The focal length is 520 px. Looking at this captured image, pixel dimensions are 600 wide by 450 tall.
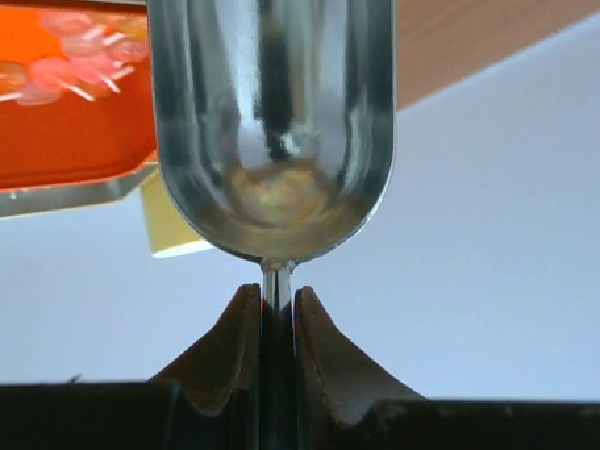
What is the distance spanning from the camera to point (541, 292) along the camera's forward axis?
498mm

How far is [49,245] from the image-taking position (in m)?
0.591

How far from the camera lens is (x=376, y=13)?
12.3 cm

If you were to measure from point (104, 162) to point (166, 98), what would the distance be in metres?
0.197

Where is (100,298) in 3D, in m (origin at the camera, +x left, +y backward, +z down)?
(0.241, -0.618, 0.088)

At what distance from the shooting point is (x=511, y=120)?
49.4 cm

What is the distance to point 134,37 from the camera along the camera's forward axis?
9.84 inches

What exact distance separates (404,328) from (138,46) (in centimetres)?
46.9

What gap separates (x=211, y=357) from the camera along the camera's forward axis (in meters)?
0.085

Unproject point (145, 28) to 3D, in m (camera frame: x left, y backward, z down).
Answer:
(0.074, -0.243, -0.094)

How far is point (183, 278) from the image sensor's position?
0.699 metres

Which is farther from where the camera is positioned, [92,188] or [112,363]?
[112,363]

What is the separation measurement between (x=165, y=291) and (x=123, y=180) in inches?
11.90

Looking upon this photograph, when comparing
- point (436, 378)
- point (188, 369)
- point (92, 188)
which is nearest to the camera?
point (188, 369)

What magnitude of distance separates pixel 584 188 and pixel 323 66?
1.358 ft

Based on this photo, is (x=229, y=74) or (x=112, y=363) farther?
(x=112, y=363)

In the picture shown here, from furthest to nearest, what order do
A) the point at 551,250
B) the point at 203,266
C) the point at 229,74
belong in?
the point at 203,266 → the point at 551,250 → the point at 229,74

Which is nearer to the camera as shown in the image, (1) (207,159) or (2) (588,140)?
(1) (207,159)

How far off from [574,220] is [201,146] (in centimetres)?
43.5

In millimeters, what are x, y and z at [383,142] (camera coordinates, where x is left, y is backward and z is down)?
(-20, -127, -20)

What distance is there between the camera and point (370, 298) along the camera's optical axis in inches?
25.80

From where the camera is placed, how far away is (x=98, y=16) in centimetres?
22.0

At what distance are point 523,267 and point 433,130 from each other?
167 mm
